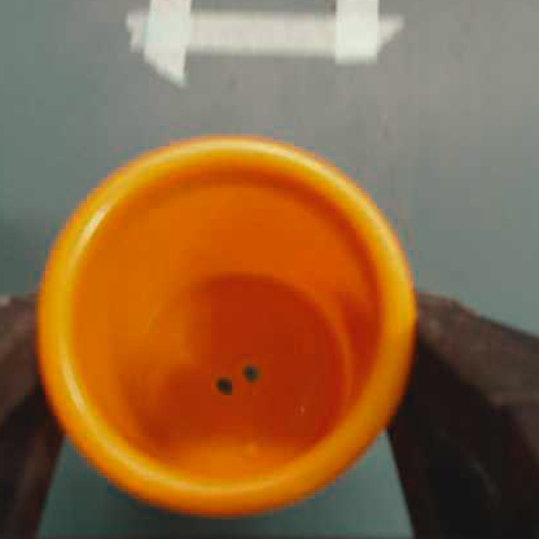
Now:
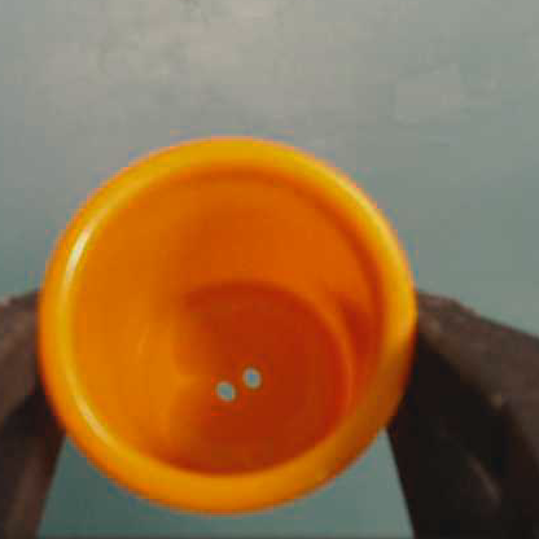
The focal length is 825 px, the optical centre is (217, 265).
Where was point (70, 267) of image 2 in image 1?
moved
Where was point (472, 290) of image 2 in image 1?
out of view
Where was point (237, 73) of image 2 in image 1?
hidden
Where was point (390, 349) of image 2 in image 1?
moved
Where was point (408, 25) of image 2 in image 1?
out of view
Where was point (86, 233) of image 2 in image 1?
moved
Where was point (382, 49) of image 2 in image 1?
out of view
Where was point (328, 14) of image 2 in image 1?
out of view
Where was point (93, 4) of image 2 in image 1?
hidden
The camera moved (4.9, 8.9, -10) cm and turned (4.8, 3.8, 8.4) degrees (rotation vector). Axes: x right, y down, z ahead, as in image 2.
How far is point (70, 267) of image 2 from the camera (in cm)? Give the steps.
Same point in image 1: it moved, so can't triangulate
Estimated depth ≈ 12.3 cm
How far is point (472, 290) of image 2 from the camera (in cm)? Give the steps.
Same point in image 1: out of view, so can't triangulate
Estimated depth ≈ 23.5 cm
